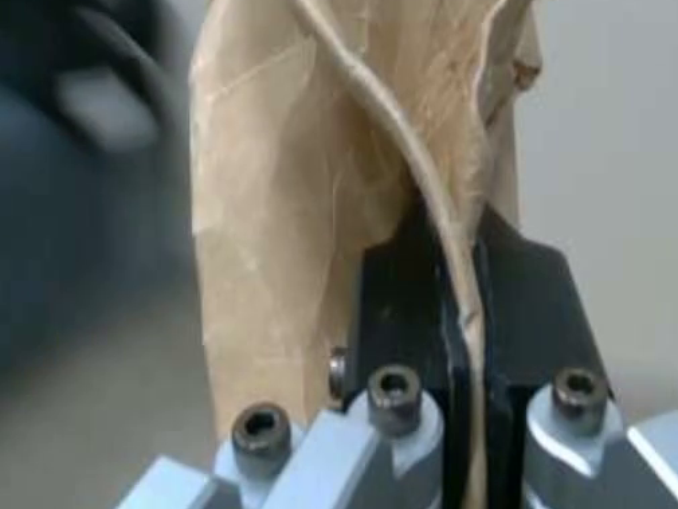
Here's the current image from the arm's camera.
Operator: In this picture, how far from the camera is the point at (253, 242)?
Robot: 5.6 inches.
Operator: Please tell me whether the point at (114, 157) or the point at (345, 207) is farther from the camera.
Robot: The point at (114, 157).
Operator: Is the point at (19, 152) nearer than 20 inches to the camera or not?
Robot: Nope.
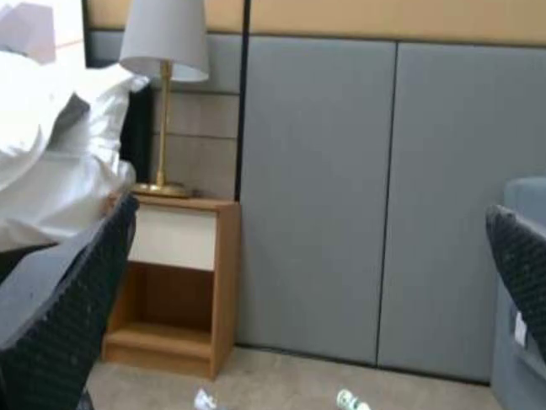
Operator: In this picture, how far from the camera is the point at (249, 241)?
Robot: 60.3 inches.
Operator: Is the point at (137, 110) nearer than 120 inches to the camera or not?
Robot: Yep.
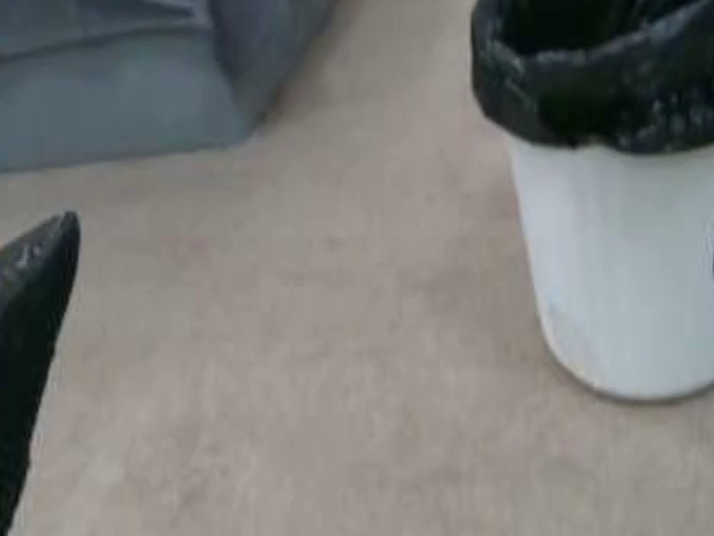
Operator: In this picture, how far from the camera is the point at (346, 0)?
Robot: 58.3 inches.
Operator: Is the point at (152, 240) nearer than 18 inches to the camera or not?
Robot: Nope.
